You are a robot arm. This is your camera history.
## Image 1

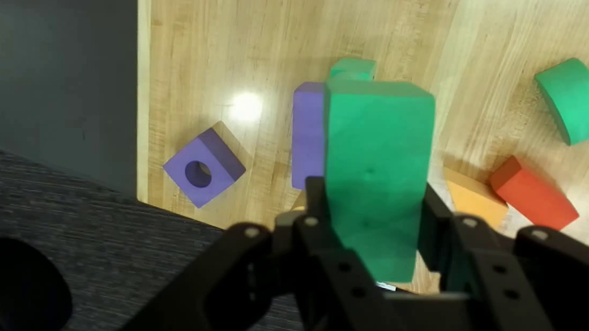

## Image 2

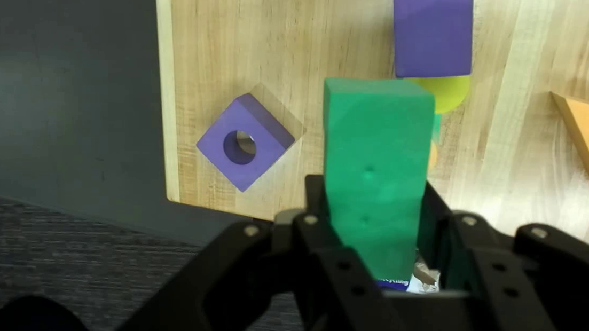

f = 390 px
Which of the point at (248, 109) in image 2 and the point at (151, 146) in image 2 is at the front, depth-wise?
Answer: The point at (248, 109) in image 2, by the look of it.
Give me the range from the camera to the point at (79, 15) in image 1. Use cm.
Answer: About 166.0 cm.
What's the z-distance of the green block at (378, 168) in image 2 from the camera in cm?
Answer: Its depth is about 14.5 cm.
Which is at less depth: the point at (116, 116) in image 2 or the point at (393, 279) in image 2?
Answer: The point at (393, 279) in image 2 sits closer.
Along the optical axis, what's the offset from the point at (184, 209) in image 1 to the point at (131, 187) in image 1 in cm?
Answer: By about 136.3 cm.
